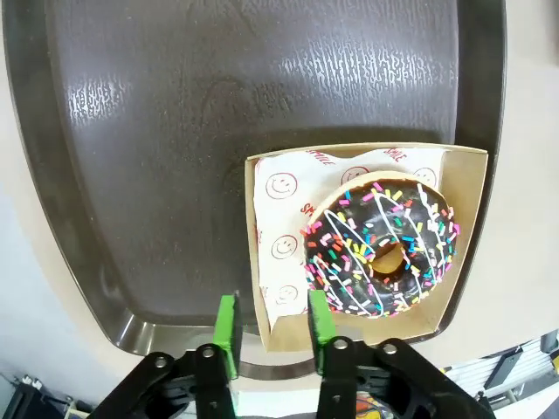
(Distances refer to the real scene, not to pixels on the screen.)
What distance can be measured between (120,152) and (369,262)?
165 mm

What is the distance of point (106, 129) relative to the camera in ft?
0.556

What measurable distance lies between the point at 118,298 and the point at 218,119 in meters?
0.169

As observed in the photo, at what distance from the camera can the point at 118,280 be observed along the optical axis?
0.227 m

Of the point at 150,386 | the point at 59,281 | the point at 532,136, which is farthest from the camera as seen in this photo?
the point at 59,281

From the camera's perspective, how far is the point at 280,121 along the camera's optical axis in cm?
17.0

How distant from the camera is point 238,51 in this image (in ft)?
0.497

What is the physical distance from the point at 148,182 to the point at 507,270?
30.2 cm

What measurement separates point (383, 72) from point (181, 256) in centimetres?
17.6

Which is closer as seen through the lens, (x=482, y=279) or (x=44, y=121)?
(x=44, y=121)

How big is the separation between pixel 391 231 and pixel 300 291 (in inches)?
3.53

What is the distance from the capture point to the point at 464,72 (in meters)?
0.151

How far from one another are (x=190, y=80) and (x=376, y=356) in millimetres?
158

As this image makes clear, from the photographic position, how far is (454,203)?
17.5 cm

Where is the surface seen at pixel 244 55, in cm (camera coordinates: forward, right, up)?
(15.2, -1.8, 8.4)

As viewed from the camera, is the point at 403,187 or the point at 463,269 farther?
the point at 463,269

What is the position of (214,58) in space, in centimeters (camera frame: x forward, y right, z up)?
(15.3, -3.4, 8.3)

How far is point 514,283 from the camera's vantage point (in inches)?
9.40

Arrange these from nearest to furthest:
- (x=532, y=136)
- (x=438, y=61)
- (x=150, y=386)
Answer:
(x=150, y=386) → (x=438, y=61) → (x=532, y=136)

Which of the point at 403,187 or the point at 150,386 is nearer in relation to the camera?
the point at 150,386

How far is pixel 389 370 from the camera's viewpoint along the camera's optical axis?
8.7 centimetres

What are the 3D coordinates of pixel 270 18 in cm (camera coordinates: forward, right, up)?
(14.3, -0.4, 10.1)

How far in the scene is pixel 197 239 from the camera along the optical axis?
207mm
